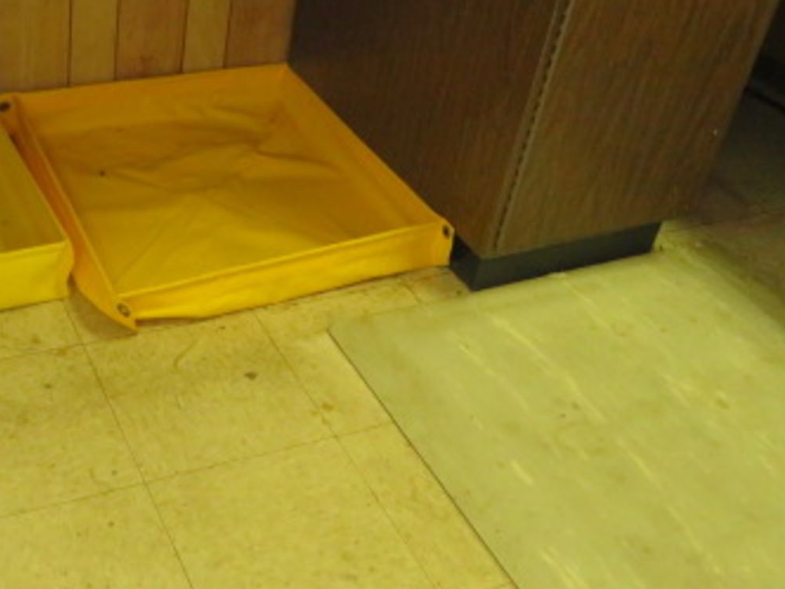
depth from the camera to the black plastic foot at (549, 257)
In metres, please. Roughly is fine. 2.2 metres
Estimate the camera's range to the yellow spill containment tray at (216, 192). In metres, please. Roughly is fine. 2.3 metres
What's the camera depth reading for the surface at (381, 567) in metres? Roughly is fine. 1.8 metres
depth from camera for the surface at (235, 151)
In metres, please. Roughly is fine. 2.4 metres
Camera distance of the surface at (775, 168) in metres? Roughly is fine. 2.6 metres
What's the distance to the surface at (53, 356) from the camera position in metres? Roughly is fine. 2.0 metres
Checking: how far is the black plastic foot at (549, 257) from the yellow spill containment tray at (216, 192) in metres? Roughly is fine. 0.5 metres
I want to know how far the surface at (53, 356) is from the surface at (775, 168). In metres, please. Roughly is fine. 1.4 metres
